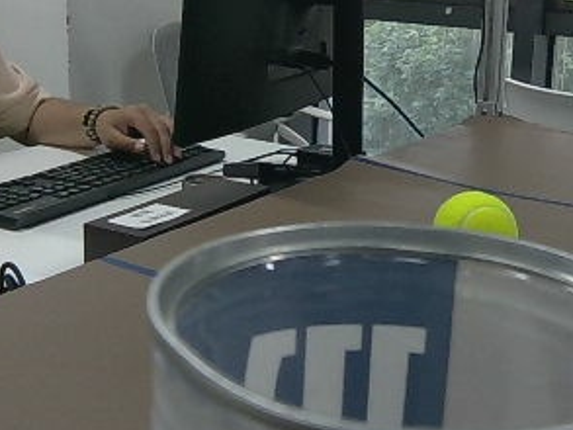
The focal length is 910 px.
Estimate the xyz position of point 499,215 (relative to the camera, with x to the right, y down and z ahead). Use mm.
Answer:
(167, 1, 705)

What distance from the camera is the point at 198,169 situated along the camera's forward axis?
1.42 meters

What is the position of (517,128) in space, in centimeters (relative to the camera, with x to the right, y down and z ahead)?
(33.2, -12.4, 128.0)

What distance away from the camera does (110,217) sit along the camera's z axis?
96.7cm

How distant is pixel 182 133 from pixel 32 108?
62.5 centimetres

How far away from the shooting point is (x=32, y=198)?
1.20m

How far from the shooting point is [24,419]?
51.7 centimetres

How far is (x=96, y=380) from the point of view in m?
0.56

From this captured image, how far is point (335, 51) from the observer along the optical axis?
117.8cm

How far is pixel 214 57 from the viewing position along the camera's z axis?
1013 mm

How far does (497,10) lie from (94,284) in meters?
0.84

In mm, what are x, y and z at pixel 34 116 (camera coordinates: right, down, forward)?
(-415, -165, 1528)

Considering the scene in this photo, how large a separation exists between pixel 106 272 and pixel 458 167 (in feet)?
1.62

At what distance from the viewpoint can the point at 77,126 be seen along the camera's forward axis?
1.49m

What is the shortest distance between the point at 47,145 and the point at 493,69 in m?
0.74

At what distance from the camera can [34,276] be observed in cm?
99.6

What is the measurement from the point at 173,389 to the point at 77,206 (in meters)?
1.01
